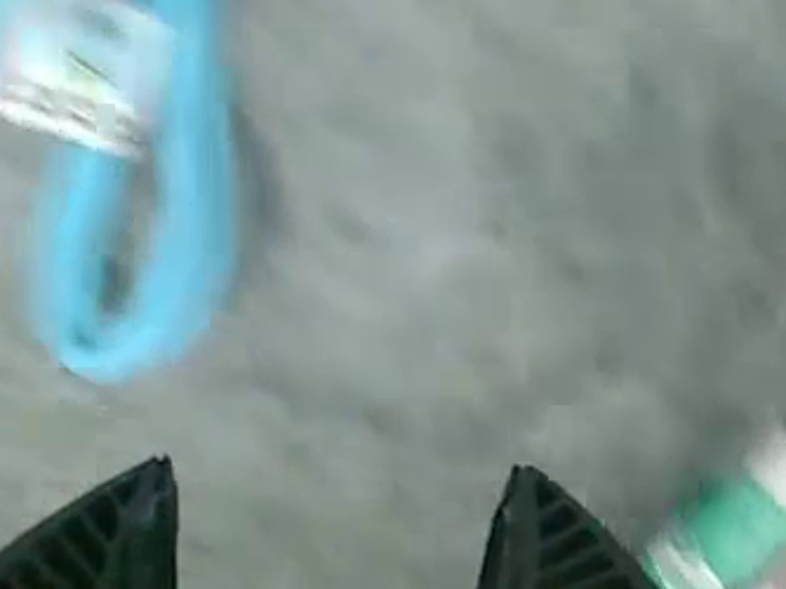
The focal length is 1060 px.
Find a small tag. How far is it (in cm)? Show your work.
Pixel: (83, 57)
Edges: (4, 39), (160, 91)
Size in pixels = √((160 − 4)² + (91 − 39)²) = 164 px
Real size ≈ 3.3 cm
Distance = focal length × real size / size in pixels = 1060 × 3.3 / 164 = 21.3 cm
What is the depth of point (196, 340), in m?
0.24
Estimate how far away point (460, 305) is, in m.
0.24
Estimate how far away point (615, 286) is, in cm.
24.1
